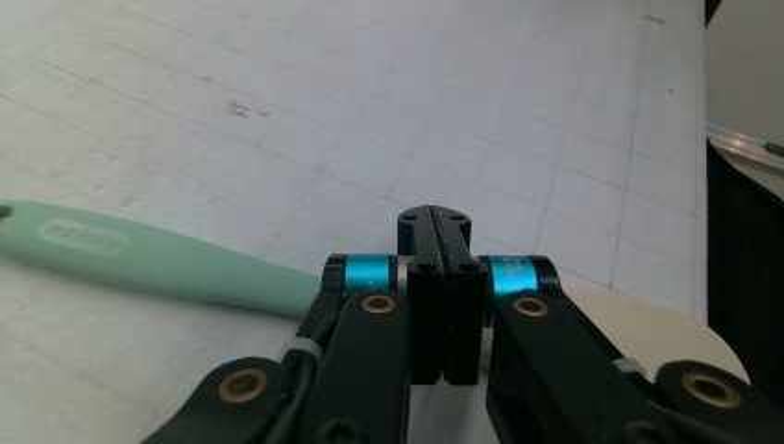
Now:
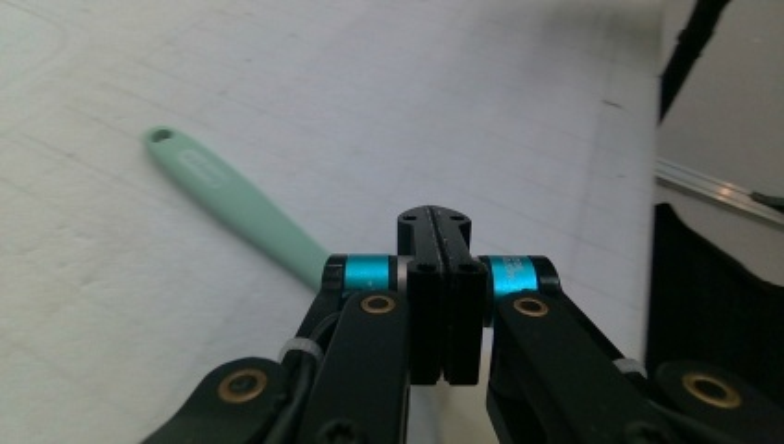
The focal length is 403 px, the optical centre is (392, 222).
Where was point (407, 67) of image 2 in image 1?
out of view
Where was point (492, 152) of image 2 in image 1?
[534, 70]
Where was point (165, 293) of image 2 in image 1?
[209, 211]
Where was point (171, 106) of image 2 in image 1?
[191, 30]
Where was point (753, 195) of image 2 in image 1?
[766, 145]
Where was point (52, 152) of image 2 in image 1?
[73, 78]
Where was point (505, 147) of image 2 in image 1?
[547, 65]
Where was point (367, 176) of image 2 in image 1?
[405, 95]
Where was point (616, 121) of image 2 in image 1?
[660, 37]
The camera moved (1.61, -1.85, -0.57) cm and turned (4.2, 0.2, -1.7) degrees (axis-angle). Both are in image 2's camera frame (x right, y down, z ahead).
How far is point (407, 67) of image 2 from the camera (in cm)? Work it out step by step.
In image 1: out of view, so can't triangulate
Depth ~ 21.0 cm
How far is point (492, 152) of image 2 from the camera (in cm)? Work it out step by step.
In image 1: (534, 70)
Lens distortion: small
Without the rotation = (534, 70) rotated by (-4.2, -0.2, 1.7) degrees = (533, 107)
Disparity in y = 107 - 152 = -45 px
Pixels from centre = 107 - 222 = -115 px
Depth = (focal length * move down - pixels from centre * move ahead) / disparity = (403 * (-1.85) - (-115) * (-0.57)) / (-45) = (-745.55 - 65.55) / (-45) = -811.1 / (-45) = 18.0 cm
